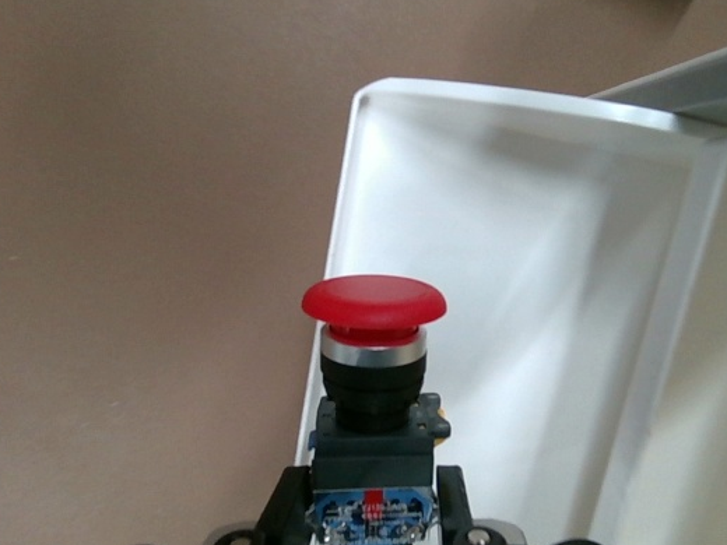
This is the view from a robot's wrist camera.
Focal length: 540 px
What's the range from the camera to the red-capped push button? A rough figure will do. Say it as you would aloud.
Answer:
six inches
